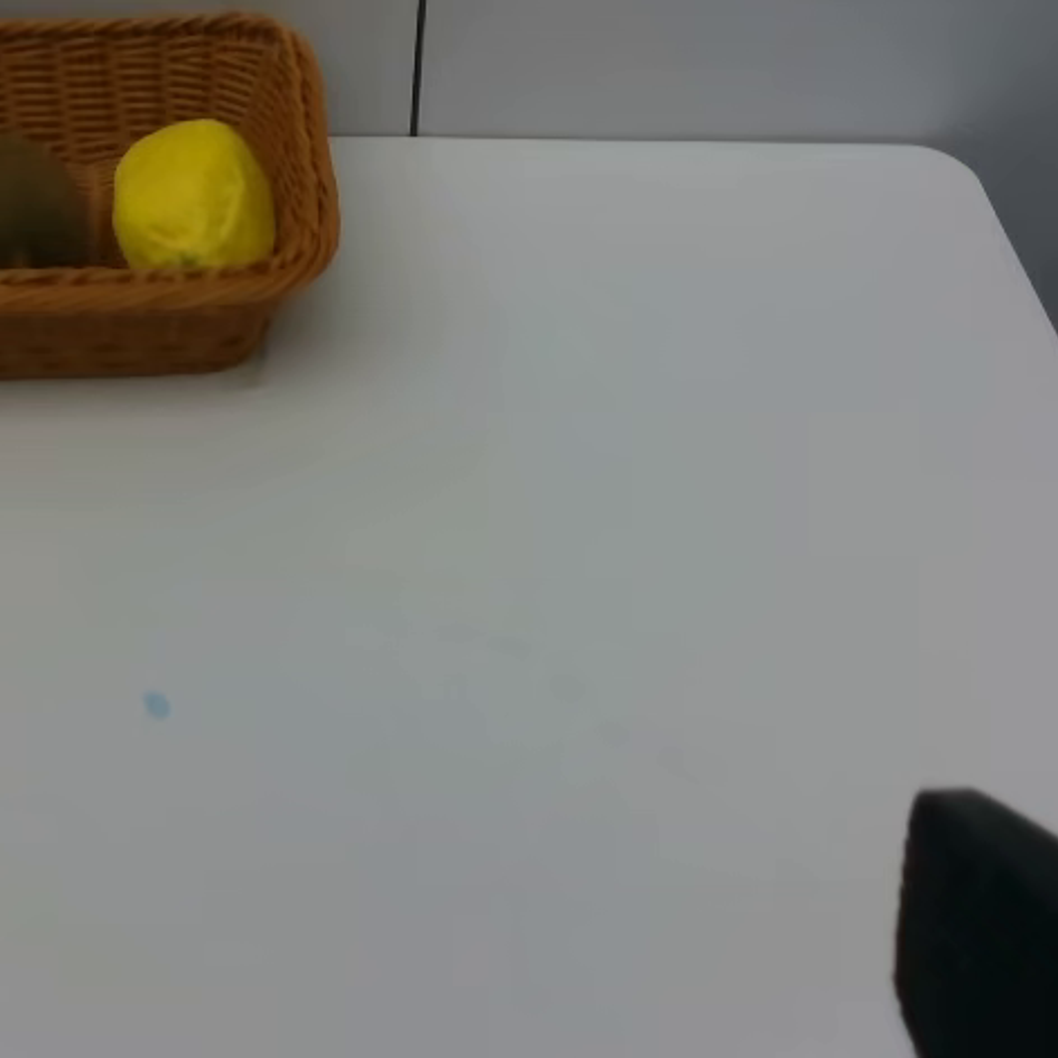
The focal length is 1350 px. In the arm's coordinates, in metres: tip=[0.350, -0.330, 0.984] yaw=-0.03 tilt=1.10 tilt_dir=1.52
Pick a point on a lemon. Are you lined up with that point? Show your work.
Lemon: pixel (193, 189)
Going straight down, the gripper lands: below the picture
Error right in the picture ≈ -0.047 m
Error up in the picture ≈ 0.336 m
Picture right, in the arm's axes = (cos(yaw), sin(yaw)) = (cos(-0.03), sin(-0.03)) = (1.000, -0.030)
Picture up, in the arm's axes = (-sin(yaw), cos(yaw)) = (0.030, 1.000)
Move = error right × picture right + error up × picture up = -0.047 × (1.000, -0.030) + 0.336 × (0.030, 1.000) = (-0.037, 0.337) m
Target = tip + move = (0.350, -0.330) + (-0.037, 0.337) = (0.313, 0.007) m
Distance to move = √((-0.037)² + 0.337²) = 0.339 m
Lined up (within 0.02 m)? 0.339 ≥ 0.02, so no
